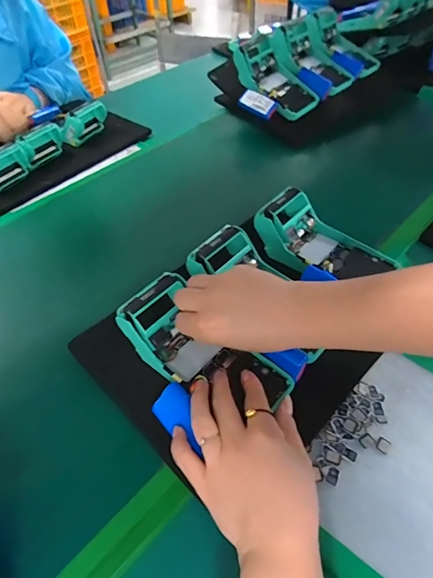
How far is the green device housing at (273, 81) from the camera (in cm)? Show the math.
Edge pixels: (233, 41), (296, 120)
Actual size: about 19.0 cm
Size in the image = sqrt((296 - 233)^2 + (120 - 41)^2) = 101 px
Focal length: about 380 px
Depth = focal length * actual size / size in the image = 380 * 19.0 / 101 = 71.5 cm
